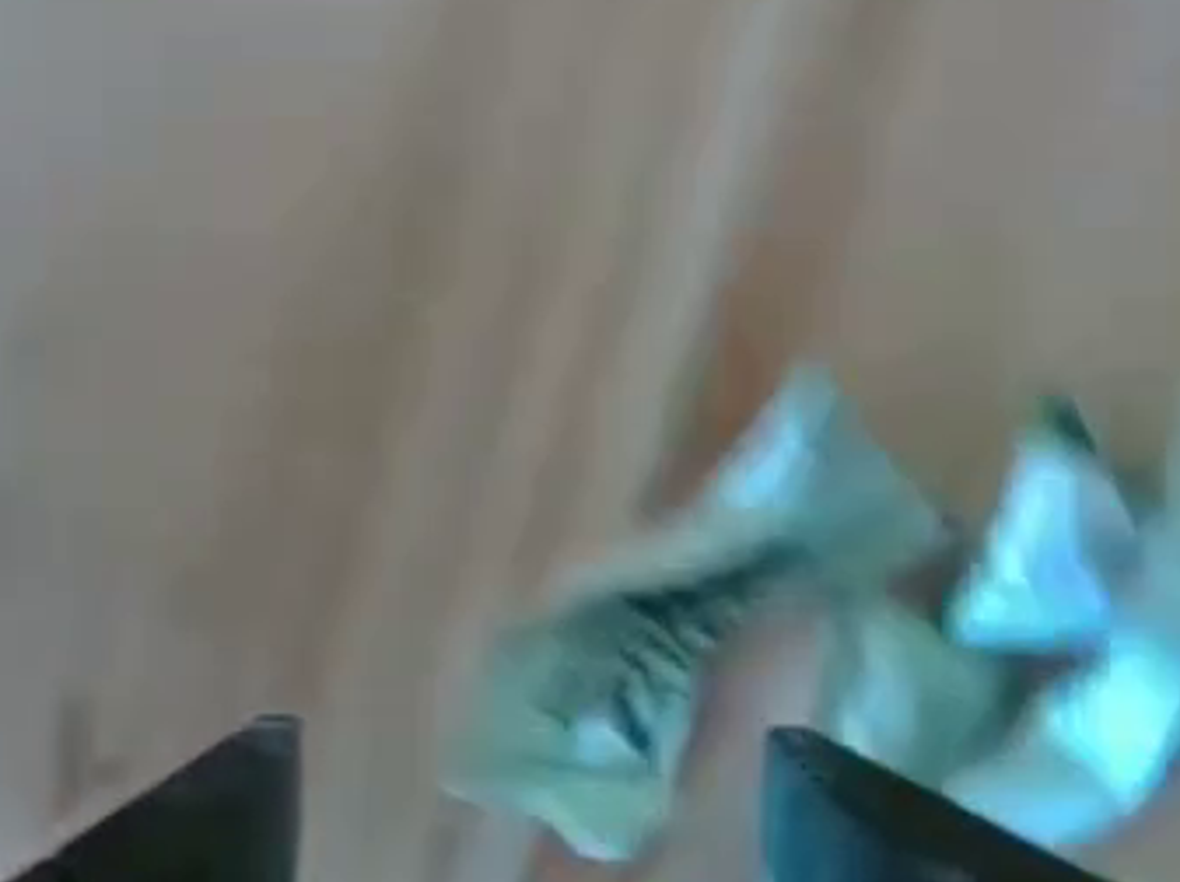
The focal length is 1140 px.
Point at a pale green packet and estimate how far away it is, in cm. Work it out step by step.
Position in the image: (807, 519)
Endpoints: (506, 807), (873, 441)
Span in pixels = √((873 - 506)² + (807 - 441)²) = 518 px
Actual span ≈ 5.7 cm
Depth = focal length · actual span / span in pixels = 1140 · 5.7 / 518 = 12.5 cm
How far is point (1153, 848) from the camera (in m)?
0.147
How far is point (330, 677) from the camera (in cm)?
12.0
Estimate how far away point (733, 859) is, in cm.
13.4
